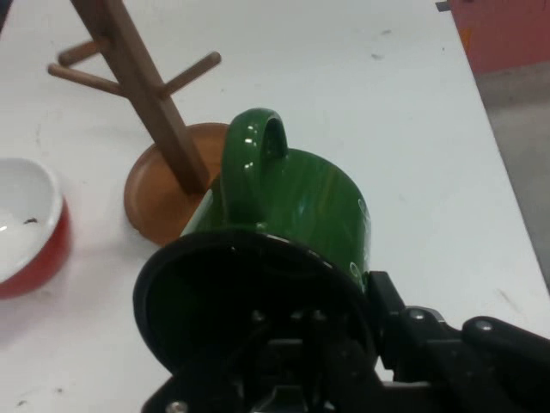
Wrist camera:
distance camera the spot at pixel <242, 43>
Measure in cm. Leave out the unit. 64.4
I want to know how far the mug at <293, 214> is from the camera. Measure in cm. Leave out the unit. 15.4
I'd like to know the distance between the mug at <293, 214> and the spot at pixel <68, 29>. Measure in cm. Leave out the unit. 67.9
Estimate the distance that separates the spot at pixel <76, 354> and the spot at pixel <510, 126>. Measure in cm. Leave out the unit. 112.6
